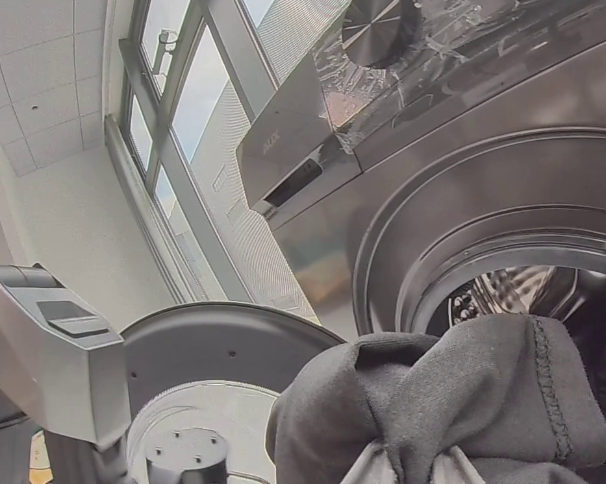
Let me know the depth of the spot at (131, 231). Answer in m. about 3.737 meters
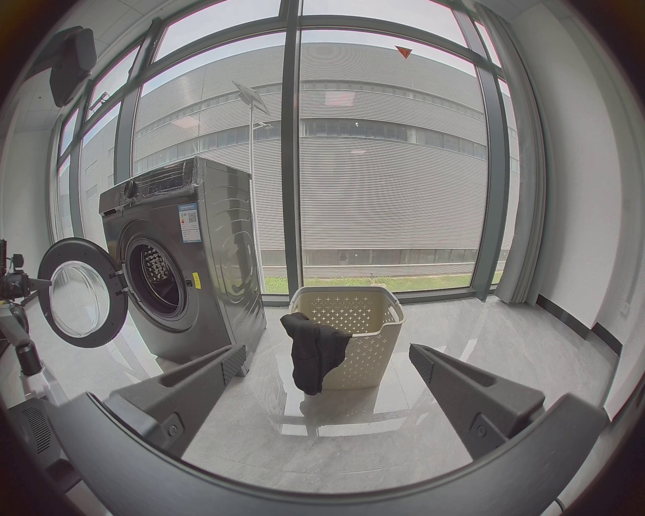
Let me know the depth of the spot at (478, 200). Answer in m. about 0.997 meters
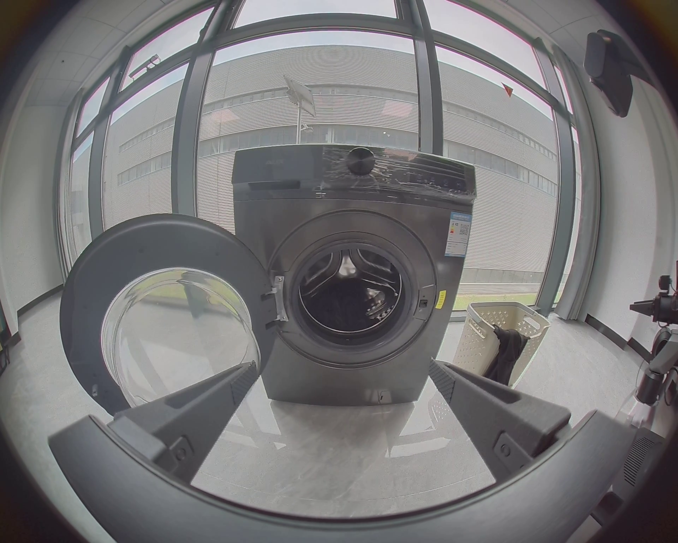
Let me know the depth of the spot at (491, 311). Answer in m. about 0.717 meters
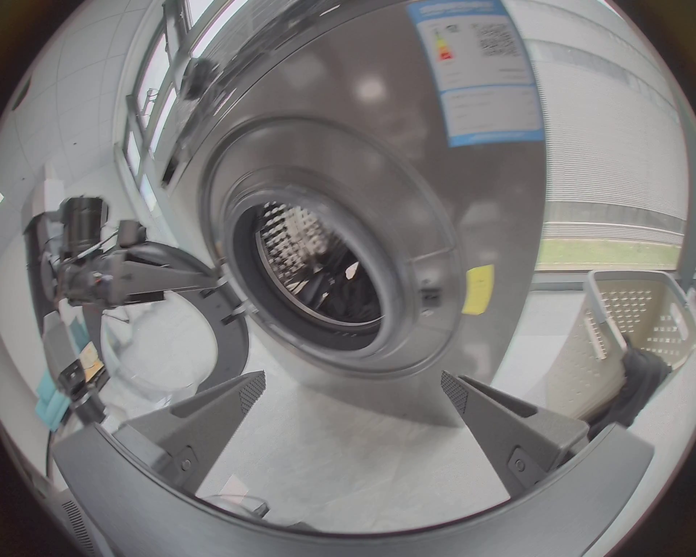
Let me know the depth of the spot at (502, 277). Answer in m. about 0.133 meters
